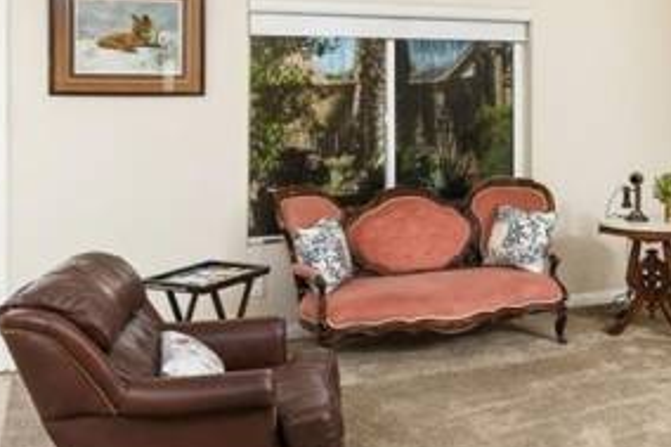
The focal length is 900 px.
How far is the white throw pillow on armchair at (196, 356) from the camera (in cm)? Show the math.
Endpoints: (159, 363), (224, 363)
Physical span ≈ 23.6 cm
Span in pixels = 224 − 159 = 65 px
Depth = focal length × physical span ÷ span in pixels = 900 × 23.6 ÷ 65 = 326.8 cm
